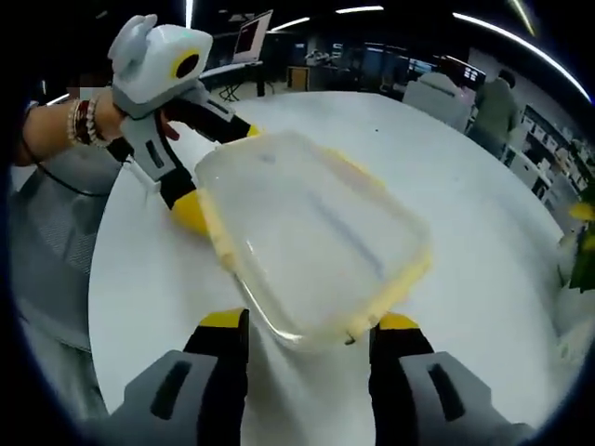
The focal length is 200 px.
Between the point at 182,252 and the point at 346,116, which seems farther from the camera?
the point at 346,116

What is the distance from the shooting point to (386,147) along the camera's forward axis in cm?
34.6

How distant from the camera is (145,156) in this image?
0.332ft

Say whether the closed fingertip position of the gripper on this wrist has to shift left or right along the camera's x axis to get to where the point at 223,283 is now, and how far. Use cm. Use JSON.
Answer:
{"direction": "left", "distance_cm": 8.0}

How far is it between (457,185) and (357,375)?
0.354 metres

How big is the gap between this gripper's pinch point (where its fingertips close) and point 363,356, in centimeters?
5.2

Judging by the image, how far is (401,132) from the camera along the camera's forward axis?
0.431m

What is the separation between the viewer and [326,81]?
4.009 meters

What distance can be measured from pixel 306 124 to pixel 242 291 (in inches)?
14.89

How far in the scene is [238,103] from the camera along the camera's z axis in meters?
0.579

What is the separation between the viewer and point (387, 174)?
10.81 inches

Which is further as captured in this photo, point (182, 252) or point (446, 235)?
point (446, 235)

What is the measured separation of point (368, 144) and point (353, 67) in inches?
204.54

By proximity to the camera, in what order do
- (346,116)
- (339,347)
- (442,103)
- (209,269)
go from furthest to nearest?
1. (442,103)
2. (346,116)
3. (209,269)
4. (339,347)

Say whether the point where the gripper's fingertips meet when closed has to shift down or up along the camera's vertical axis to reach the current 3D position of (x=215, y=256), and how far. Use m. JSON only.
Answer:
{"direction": "up", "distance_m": 0.027}

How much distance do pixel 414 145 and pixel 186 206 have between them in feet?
1.500

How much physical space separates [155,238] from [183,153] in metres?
0.214

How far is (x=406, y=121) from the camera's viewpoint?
0.532 meters

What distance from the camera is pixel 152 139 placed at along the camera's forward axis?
10.3 centimetres

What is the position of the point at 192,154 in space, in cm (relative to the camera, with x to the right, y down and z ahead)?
(-20.7, -13.2, 30.4)

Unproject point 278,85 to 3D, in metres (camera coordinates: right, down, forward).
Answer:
(-0.709, -3.785, 4.262)

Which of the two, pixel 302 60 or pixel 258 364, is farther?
pixel 302 60

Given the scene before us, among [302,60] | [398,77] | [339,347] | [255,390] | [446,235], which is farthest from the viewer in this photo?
[302,60]

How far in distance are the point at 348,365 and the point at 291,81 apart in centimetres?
560.8

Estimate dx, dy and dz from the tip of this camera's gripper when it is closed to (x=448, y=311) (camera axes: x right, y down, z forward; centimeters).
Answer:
(12.2, 2.5, 0.6)

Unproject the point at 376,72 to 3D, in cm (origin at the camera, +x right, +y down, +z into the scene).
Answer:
(176.0, -381.2, 351.8)

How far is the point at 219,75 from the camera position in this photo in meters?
0.494
